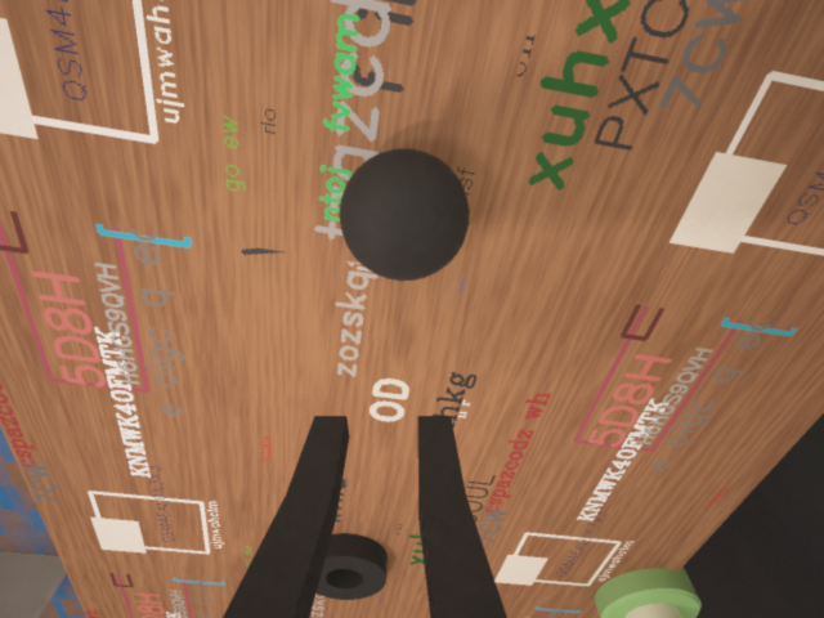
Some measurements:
- Say whether the roll of tape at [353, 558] is left of the gripper. (Y/N)
= Y
- Left/right offset of the ball with respect to the end effector? Give it in mm.
= right: 5
- How far is the roll of tape in front of your fingers, counting only the gripper's forward direction? Give it in mm. Digits only.
= 106
- gripper pushed 300 mm where it points... still short of the spot at [74, 359]? (Y/N)
= N
- How far must the jaws travel forward to reach the level of the ball? Give it in mm. Digits only.
= 72
- Give the horizontal offset in the image from the fingertips to the spot at [179, 552]. Give it in mm.
= left: 195
- The spot at [74, 359] on the left side of the tool? (Y/N)
= Y
